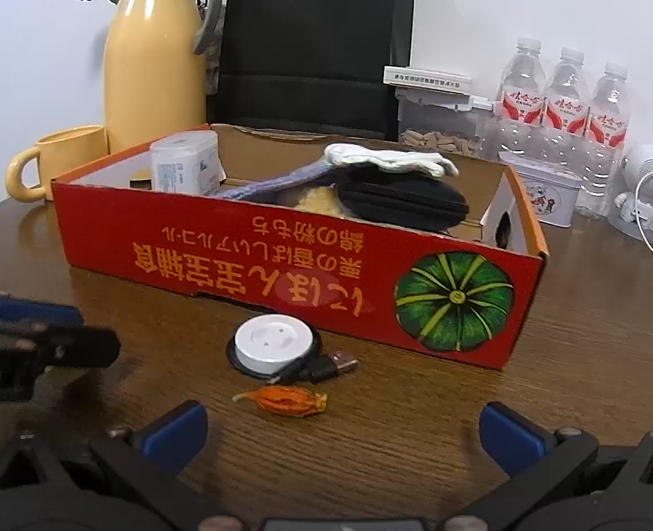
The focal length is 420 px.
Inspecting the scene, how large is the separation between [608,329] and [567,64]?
1.313 feet

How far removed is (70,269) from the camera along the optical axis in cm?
28.9

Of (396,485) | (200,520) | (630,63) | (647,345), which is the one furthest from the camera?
(630,63)

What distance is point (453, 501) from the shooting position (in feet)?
0.463

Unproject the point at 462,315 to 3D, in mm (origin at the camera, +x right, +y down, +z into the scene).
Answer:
(69, 25, 203)

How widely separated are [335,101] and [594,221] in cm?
38.6

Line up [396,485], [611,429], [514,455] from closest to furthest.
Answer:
1. [514,455]
2. [396,485]
3. [611,429]

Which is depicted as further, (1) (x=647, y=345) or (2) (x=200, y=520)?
(1) (x=647, y=345)

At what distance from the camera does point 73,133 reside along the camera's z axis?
477 mm

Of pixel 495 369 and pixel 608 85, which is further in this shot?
pixel 608 85

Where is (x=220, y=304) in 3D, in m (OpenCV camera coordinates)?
(-0.067, 0.023, 0.255)

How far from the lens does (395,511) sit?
0.138 meters

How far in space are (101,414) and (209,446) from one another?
0.193 ft

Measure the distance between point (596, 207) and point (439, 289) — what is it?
0.449 metres

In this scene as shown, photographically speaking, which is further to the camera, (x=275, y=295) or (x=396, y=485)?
(x=275, y=295)

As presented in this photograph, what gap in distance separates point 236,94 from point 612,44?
551 millimetres

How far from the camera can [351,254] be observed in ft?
0.683

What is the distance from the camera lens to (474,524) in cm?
5.2

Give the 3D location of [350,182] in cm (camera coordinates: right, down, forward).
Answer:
(1.3, -4.5, 22.5)

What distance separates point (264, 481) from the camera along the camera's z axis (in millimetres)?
148

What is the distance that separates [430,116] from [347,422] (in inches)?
15.74

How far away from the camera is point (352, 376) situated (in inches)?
8.14

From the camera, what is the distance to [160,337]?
0.733 feet
